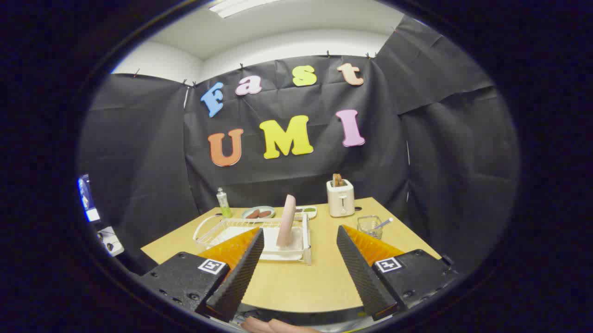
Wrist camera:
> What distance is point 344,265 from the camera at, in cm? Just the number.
31.9
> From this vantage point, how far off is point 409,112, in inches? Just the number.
29.3
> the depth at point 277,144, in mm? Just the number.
1012
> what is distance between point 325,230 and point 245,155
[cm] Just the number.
79.0
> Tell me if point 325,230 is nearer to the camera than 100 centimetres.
yes
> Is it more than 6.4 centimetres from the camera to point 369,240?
yes
